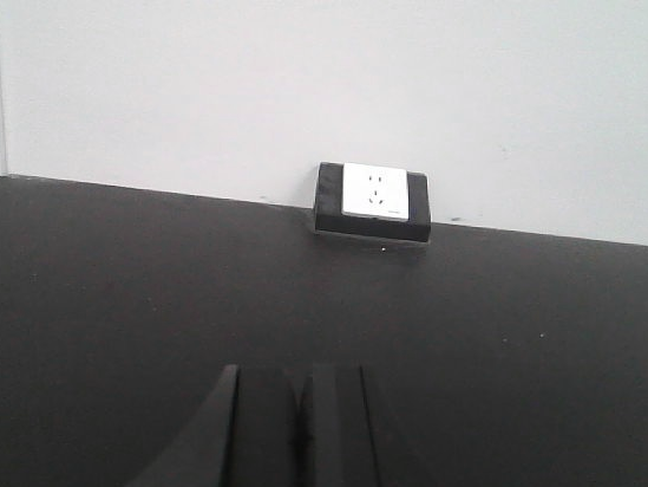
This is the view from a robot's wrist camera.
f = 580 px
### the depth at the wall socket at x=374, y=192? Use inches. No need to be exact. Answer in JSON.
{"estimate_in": 30}

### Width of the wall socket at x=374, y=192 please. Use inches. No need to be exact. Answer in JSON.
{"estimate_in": 3}

